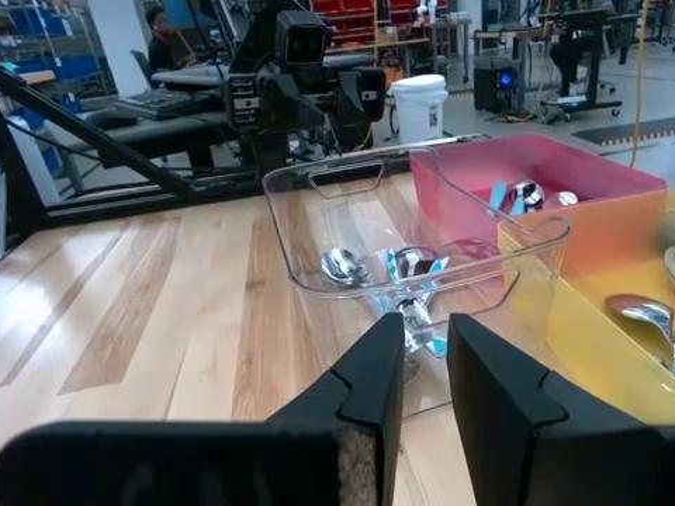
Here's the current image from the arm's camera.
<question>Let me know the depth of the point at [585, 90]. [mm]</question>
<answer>4666 millimeters</answer>
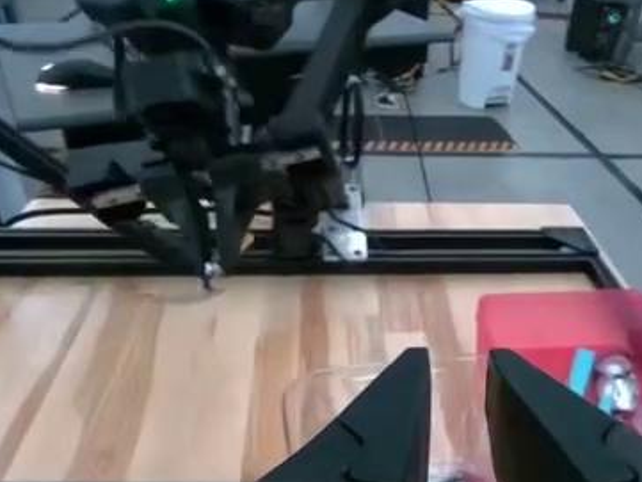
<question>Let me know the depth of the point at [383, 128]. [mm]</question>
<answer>3501 millimeters</answer>
